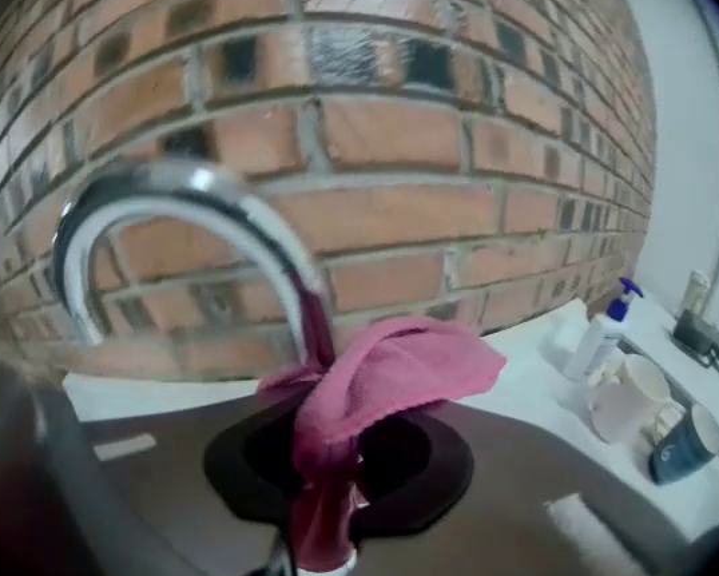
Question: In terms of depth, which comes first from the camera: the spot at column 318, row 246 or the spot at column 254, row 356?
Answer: The spot at column 318, row 246, by the look of it.

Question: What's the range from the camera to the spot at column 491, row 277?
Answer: Approximately 211 millimeters.

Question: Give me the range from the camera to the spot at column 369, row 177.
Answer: Close to 133 millimeters.

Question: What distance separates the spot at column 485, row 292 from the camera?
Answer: Roughly 220 millimeters from the viewpoint.

